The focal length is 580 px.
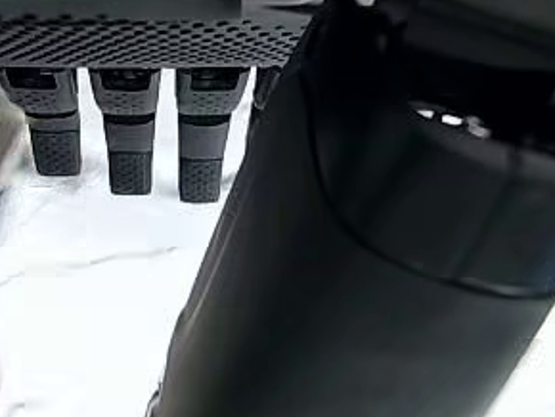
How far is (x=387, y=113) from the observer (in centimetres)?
5.7

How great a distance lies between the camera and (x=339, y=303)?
67 millimetres

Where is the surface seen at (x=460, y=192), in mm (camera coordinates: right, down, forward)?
(17, -2, 58)

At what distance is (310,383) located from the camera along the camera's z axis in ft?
0.24

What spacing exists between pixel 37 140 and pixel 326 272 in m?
0.12

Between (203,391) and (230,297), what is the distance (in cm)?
1.6

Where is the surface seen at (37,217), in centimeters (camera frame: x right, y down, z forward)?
(-41.8, 1.7, 96.6)

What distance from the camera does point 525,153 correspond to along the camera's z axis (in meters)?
0.06

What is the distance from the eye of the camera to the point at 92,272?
105.5 centimetres

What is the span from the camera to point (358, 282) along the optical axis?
0.07 metres

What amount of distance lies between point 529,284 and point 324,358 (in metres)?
0.02

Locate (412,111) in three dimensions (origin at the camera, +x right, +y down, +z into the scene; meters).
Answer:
(0.012, -0.009, 0.057)

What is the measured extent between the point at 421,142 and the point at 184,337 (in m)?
0.04

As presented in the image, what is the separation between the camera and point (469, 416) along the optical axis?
0.248ft

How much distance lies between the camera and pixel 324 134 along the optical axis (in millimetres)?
60

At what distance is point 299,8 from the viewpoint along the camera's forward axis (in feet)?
0.26

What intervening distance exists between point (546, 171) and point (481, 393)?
0.03 metres
